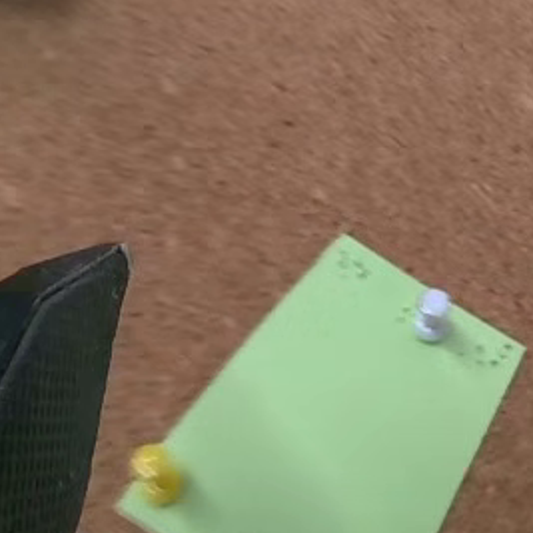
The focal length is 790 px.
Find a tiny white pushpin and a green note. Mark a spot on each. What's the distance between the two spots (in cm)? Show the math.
Tiny white pushpin: pixel (436, 304), depth ~ 16.2 cm
Green note: pixel (324, 454), depth ~ 15.5 cm
Difference across the image ~ 3.7 cm
Depth difference = 16.2 - 15.5 = 0.7 cm
Total distance = sqrt(difference across the image**2 + depth difference**2) = sqrt(3.7**2 + 0.7**2) = 3.8 cm
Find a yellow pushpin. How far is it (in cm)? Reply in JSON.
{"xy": [160, 480], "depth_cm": 14.5}
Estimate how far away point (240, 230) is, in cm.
18.5
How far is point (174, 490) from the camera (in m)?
0.149
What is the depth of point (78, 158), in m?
0.196
